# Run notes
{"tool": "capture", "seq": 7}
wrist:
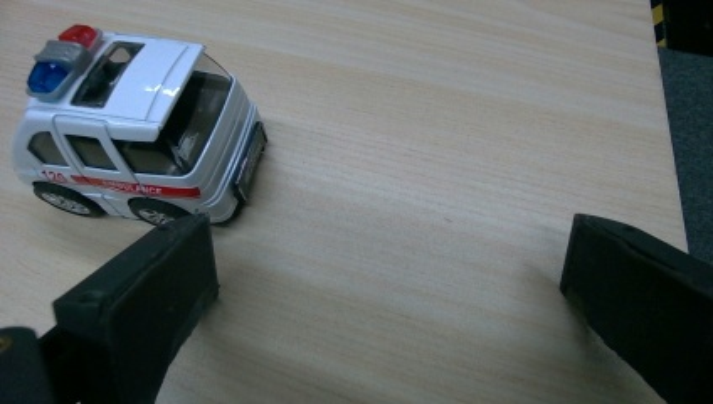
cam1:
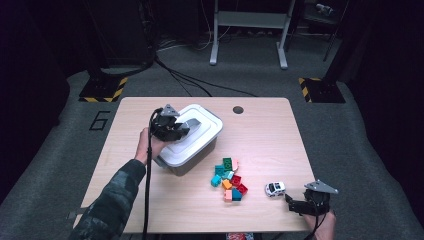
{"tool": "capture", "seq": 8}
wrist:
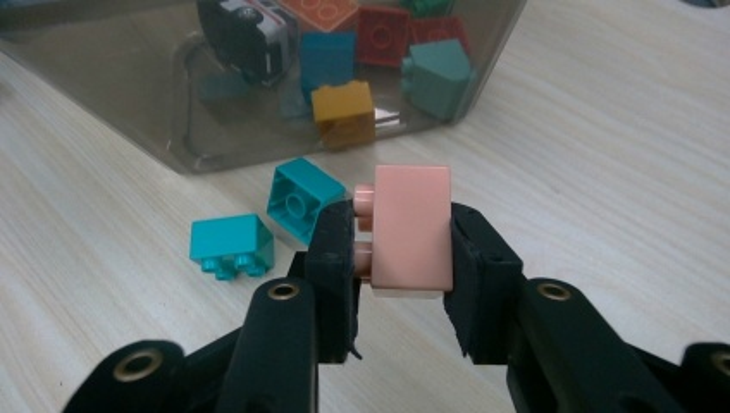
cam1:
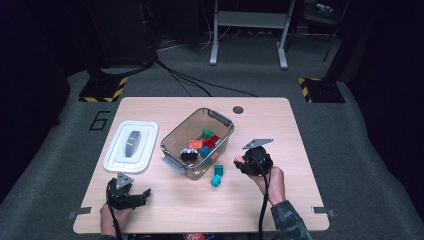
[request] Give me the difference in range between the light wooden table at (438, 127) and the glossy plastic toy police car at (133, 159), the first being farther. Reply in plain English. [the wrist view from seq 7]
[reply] Compared with the glossy plastic toy police car at (133, 159), the light wooden table at (438, 127) is farther from the lens by 4.2 cm.
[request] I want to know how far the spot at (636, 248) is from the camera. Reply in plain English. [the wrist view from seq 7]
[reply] From the lens, the spot at (636, 248) is about 6.6 cm away.
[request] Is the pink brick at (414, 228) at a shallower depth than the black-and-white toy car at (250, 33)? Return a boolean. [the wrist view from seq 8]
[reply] True
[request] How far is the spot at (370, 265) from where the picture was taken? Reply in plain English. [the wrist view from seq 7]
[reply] The image puts the spot at (370, 265) at a depth of 10.1 cm.
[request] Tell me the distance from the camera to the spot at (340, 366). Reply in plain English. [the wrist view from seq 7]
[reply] The range from the camera to the spot at (340, 366) is 8.9 cm.
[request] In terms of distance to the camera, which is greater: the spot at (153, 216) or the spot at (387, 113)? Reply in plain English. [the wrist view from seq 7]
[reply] As for the spot at (153, 216) and the spot at (387, 113), the farther away is the spot at (387, 113).
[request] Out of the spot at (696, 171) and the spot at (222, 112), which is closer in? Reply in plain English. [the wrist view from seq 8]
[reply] Depth-wise, of the spot at (696, 171) and the spot at (222, 112), the nearer is the spot at (222, 112).
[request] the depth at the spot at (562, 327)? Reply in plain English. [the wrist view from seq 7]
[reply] Relative to the camera, the spot at (562, 327) sits at a depth of 9.3 cm.
